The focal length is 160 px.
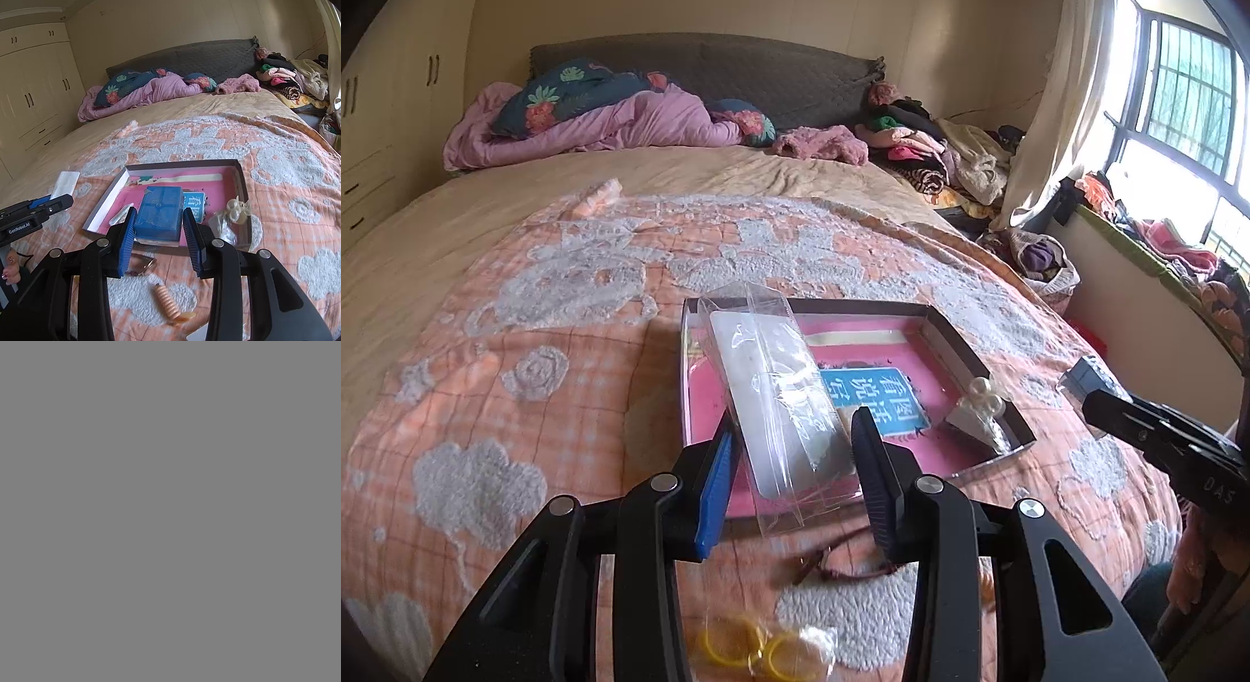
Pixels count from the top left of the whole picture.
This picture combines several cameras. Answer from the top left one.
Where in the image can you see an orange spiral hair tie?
(168,302)

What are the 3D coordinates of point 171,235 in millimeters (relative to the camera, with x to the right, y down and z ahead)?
(1, 43, 102)

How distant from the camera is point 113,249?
7.4 cm

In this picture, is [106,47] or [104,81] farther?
[104,81]

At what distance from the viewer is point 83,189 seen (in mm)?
457

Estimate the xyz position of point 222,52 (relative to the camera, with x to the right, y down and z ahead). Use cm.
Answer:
(65.2, -139.5, 147.0)

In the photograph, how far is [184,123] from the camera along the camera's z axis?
72.8cm

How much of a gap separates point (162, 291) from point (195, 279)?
0.169 ft

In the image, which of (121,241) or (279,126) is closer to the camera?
(121,241)

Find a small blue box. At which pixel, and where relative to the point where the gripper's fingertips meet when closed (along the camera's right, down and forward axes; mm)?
(161,213), offset (1, -9, -20)

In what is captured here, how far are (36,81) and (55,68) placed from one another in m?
0.475

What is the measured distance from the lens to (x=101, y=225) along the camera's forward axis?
0.320m

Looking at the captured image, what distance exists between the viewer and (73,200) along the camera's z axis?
0.188 meters

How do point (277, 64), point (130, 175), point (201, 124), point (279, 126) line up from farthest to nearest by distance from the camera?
point (277, 64), point (201, 124), point (279, 126), point (130, 175)

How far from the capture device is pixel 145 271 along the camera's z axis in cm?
21.1

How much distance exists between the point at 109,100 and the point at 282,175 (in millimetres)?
1547

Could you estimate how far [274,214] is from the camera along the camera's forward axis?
0.808 ft

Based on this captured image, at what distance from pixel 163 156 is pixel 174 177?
126mm

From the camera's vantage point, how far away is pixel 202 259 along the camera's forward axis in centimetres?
7.1
